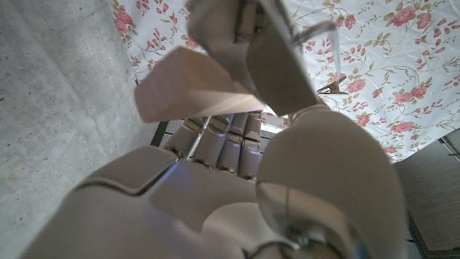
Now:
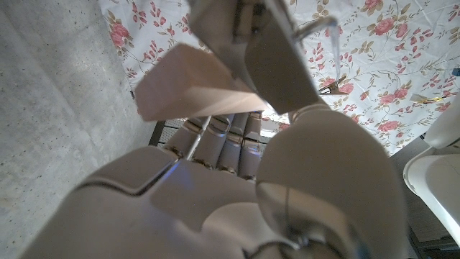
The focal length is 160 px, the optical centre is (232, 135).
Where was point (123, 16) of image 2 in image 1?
[127, 3]
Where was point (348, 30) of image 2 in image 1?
[363, 20]
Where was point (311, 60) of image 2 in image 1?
[320, 52]
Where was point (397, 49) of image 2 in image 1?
[417, 42]
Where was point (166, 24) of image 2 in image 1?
[169, 11]
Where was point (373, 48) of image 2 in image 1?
[390, 41]
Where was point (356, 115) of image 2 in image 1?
[367, 114]
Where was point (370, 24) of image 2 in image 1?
[388, 13]
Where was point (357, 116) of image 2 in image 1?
[368, 115]
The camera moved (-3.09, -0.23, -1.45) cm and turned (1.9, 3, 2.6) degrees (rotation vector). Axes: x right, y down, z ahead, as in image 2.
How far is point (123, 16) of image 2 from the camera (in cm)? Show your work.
Match in image 1: (127, 3)
Lens distortion: small, but non-square pixels can throw off triangulation
Depth: about 56.5 cm
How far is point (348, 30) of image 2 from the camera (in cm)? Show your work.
Match in image 1: (363, 20)
Lens distortion: small, but non-square pixels can throw off triangulation
Depth: about 54.8 cm
